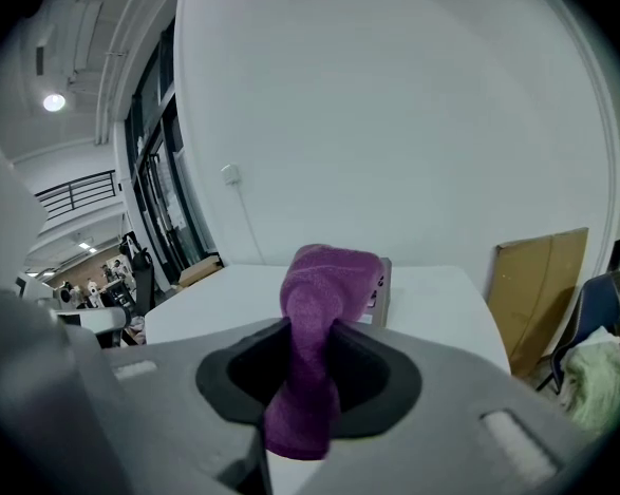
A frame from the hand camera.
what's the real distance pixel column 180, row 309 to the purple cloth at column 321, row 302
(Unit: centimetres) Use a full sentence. The distance separating pixel column 180, row 309 and the purple cloth at column 321, row 302 is roughly 75.8 cm.
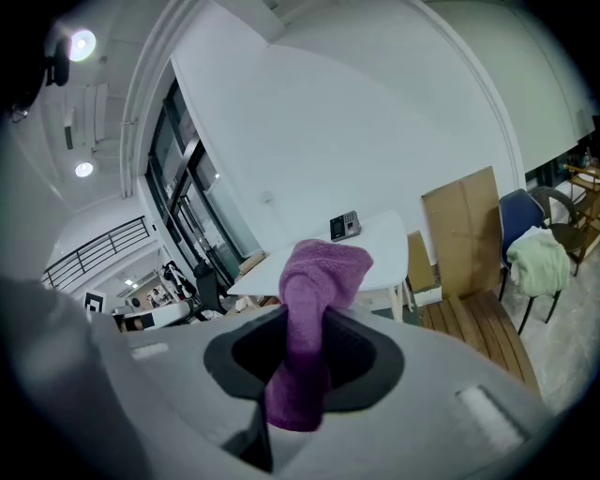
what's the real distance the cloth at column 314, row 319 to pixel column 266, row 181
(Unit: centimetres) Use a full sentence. The distance separating the cloth at column 314, row 319 and pixel column 266, row 181 is roughly 123.1 cm.
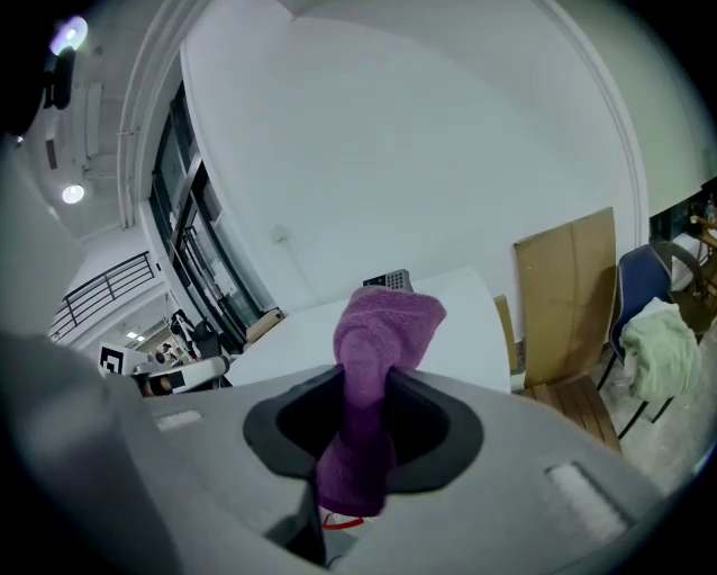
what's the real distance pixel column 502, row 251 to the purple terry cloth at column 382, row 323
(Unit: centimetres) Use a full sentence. The distance separating pixel column 502, row 251 and the purple terry cloth at column 382, row 323 is roughly 78.2 cm.
